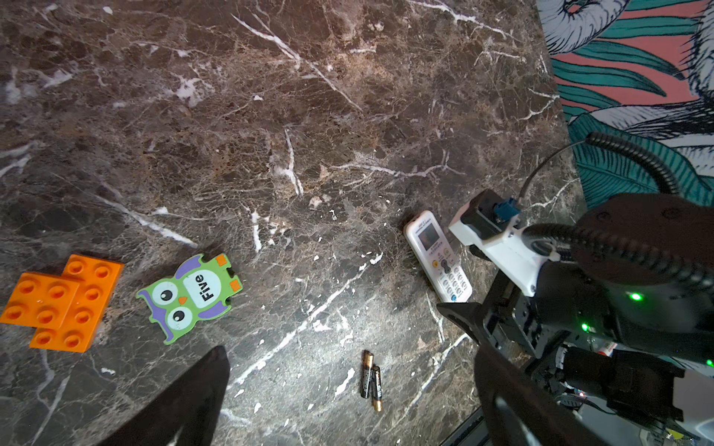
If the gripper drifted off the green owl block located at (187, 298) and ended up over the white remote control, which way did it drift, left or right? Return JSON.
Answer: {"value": "right"}
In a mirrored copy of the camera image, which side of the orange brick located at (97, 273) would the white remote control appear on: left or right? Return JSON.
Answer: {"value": "left"}
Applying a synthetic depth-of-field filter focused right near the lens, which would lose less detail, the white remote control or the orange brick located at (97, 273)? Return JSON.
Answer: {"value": "the orange brick"}
